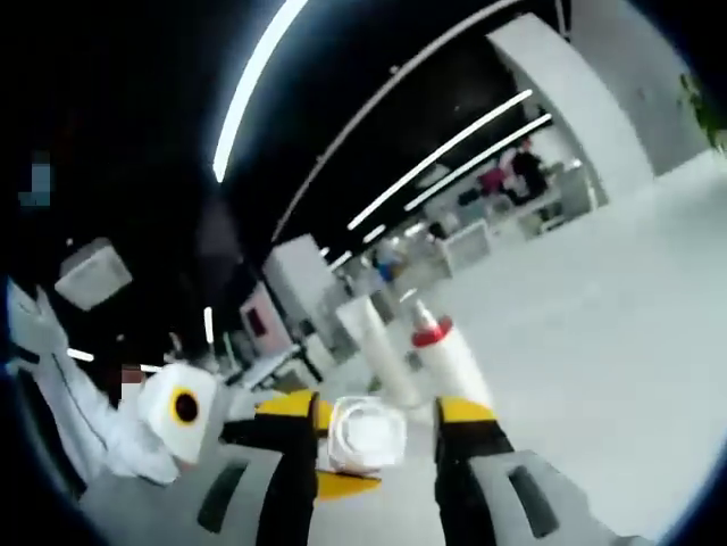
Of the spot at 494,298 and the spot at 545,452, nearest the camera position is the spot at 545,452.
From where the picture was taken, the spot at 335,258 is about 4569 millimeters away.
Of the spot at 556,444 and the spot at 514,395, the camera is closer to the spot at 556,444.
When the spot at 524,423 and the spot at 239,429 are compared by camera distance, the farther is the spot at 524,423.
